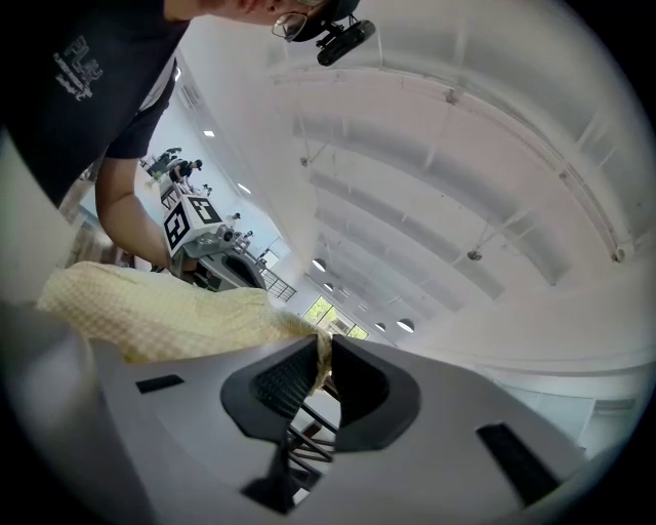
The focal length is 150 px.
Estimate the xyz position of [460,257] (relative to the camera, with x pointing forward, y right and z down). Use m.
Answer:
(2.440, 2.567, -0.054)

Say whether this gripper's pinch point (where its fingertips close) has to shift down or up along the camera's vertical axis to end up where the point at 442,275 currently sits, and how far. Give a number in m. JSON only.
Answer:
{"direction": "down", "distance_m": 0.288}

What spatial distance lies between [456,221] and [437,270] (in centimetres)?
144.2

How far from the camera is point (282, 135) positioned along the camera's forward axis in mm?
2601

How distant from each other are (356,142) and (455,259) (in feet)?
9.41

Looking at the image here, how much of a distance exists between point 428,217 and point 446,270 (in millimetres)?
1384

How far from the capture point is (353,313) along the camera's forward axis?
6781mm

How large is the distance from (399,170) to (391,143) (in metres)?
0.45

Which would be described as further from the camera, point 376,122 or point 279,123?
point 279,123

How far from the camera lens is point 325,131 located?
89.62 inches

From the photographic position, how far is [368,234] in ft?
12.81

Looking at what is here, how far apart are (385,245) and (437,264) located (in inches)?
51.14

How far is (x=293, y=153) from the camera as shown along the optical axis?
303.2 centimetres

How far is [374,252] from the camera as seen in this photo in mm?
4324

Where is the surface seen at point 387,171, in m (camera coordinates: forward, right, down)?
(2.238, 0.991, -1.459)

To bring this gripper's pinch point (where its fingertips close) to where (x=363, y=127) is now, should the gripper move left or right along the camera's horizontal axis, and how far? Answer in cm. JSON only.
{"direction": "right", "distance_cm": 54.2}

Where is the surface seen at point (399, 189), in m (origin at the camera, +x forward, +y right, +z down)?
(2.365, 1.224, -1.221)

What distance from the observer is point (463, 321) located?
3.36 m

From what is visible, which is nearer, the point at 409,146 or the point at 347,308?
the point at 409,146

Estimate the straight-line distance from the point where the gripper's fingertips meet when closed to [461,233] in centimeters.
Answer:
305.7

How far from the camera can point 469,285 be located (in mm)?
2691

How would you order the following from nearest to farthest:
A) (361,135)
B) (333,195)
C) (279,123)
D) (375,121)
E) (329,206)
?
(375,121) → (361,135) → (279,123) → (333,195) → (329,206)

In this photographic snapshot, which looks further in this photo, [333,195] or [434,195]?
[333,195]

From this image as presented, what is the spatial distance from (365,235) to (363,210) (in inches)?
32.64

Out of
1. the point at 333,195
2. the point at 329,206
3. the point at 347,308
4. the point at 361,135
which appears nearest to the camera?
the point at 361,135

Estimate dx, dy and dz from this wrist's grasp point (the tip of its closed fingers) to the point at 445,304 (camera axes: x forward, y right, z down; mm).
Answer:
(3587, 3358, 1181)

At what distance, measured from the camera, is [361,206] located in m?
3.32
